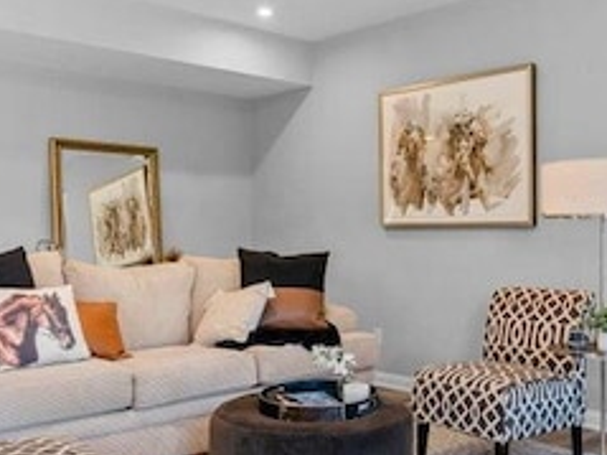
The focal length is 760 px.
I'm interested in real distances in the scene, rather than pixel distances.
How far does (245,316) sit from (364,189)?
71.1 inches

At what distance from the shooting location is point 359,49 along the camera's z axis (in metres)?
5.82

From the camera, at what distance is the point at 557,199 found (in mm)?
3370

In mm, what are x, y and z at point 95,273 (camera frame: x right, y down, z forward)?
(-1169, 264, 4392)

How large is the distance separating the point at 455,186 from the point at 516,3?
4.00 ft

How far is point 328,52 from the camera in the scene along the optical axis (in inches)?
239

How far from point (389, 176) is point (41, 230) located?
2.60m

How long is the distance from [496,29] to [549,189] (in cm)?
185

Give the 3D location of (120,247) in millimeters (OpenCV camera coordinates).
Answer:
(-1426, 167, 6101)

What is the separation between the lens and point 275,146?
663cm

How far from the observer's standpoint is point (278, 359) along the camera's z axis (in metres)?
4.25

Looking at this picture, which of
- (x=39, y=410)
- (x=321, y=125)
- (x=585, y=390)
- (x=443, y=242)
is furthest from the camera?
(x=321, y=125)

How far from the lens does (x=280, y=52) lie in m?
6.00

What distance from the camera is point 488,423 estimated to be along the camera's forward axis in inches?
133

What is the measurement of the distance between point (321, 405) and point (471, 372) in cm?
98

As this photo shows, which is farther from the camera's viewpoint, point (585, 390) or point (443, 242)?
point (443, 242)

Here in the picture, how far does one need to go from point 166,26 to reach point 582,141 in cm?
284

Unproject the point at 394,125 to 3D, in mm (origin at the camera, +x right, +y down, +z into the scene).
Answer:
(671, -728, 5500)

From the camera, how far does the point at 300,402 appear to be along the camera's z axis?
3065 millimetres

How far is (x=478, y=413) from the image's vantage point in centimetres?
342

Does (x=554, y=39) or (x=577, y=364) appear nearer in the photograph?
(x=577, y=364)

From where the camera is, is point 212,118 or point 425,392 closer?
point 425,392

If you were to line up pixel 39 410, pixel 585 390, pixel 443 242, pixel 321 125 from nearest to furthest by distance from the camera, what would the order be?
pixel 39 410
pixel 585 390
pixel 443 242
pixel 321 125
